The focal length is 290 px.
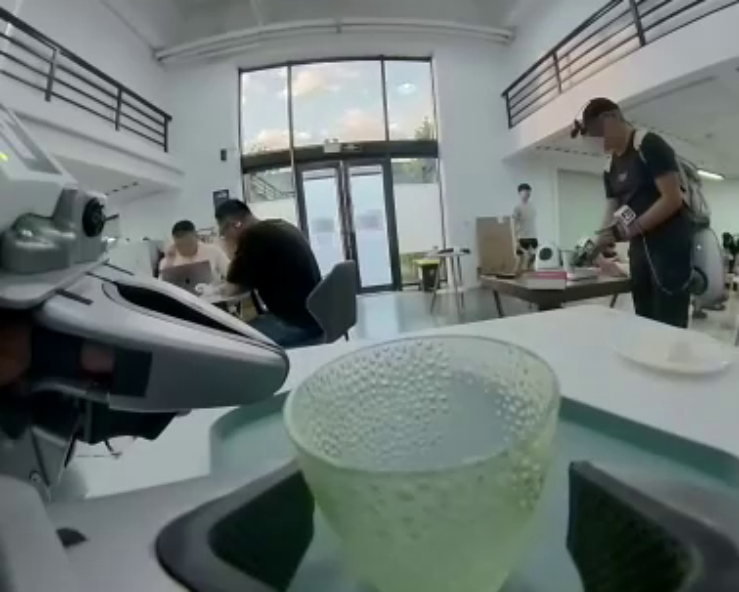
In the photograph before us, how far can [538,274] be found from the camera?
1.147 metres

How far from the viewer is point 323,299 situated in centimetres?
147.1

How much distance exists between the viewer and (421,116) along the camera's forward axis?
497.2 cm

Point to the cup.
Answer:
[423, 465]

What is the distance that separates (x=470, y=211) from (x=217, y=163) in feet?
14.630

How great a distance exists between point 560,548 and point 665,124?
482.6 centimetres

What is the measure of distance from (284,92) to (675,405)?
6.279 m

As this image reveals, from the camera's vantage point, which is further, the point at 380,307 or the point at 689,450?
the point at 380,307

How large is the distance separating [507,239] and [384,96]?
3.439 metres

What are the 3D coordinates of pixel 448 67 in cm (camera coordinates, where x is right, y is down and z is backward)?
(124.9, -423.0, -458.6)

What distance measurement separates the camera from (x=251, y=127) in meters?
4.944

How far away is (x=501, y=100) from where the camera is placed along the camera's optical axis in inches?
182.65

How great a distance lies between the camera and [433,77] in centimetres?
473.5

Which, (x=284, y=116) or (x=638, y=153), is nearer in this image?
(x=638, y=153)

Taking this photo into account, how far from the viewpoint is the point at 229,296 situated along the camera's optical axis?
1527mm

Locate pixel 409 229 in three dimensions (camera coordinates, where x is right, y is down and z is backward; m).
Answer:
(0.712, -1.228, -5.339)

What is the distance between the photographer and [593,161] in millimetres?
4726

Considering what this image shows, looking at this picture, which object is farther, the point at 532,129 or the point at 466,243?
the point at 466,243
